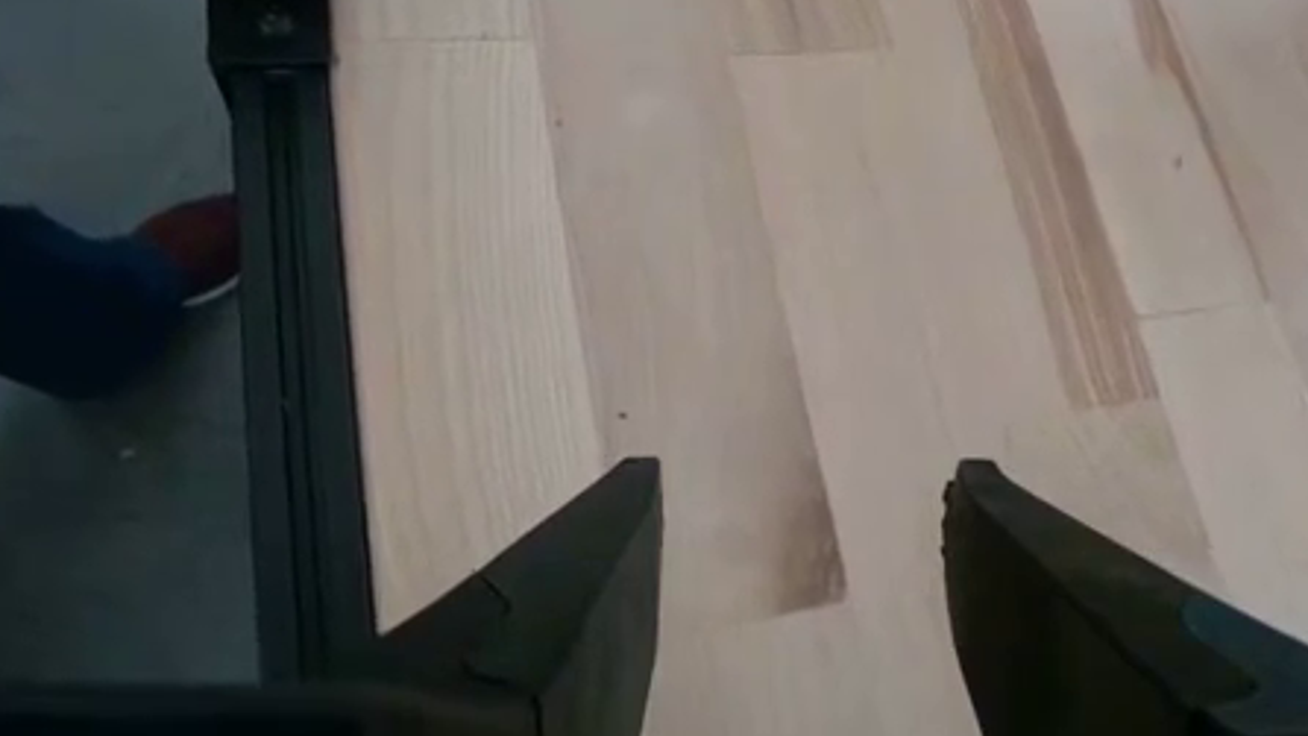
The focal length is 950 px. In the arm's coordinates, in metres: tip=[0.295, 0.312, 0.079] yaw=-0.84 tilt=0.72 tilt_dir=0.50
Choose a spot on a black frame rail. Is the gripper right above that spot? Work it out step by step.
Black frame rail: at (288, 238)
Where the gripper would land: (678, 564)
Offset right in the picture ≈ -0.083 m
Offset up in the picture ≈ 0.063 m
Picture right, in the arm's axes = (cos(yaw), sin(yaw)) = (cos(-0.84), sin(-0.84)) = (0.667, -0.745)
Picture up, in the arm's axes = (-sin(yaw), cos(yaw)) = (0.745, 0.667)
Move = offset right × picture right + offset up × picture up = -0.083 × (0.667, -0.745) + 0.063 × (0.745, 0.667) = (-0.008, 0.104) m
Goal = tip + move = (0.295, 0.312) + (-0.008, 0.104) = (0.287, 0.416) m
Distance to move = √((-0.008)² + 0.104²) = 0.104 m
Lined up (within 0.02 m)? 0.104 ≥ 0.02, so no
